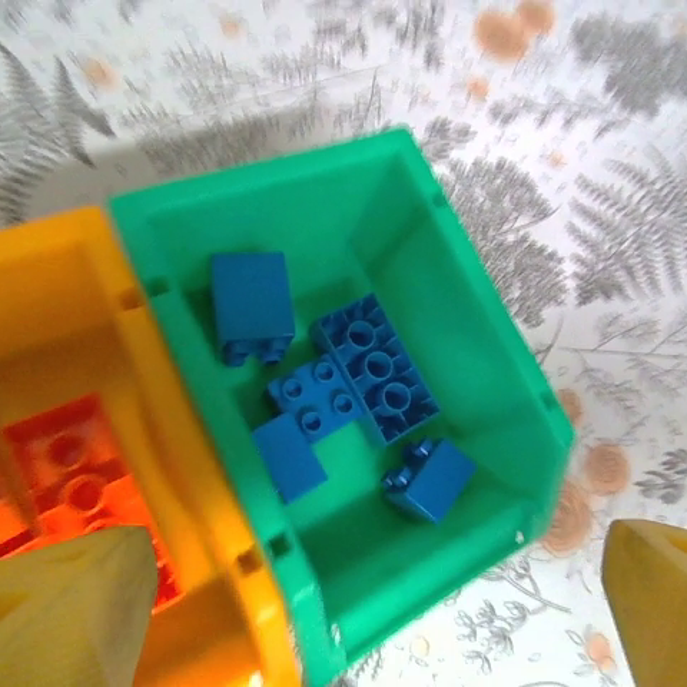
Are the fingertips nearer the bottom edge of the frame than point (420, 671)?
no
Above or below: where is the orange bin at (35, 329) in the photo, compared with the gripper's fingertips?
above
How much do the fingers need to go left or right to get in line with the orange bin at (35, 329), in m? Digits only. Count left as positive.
0.133
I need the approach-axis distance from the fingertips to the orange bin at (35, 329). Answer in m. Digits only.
0.127
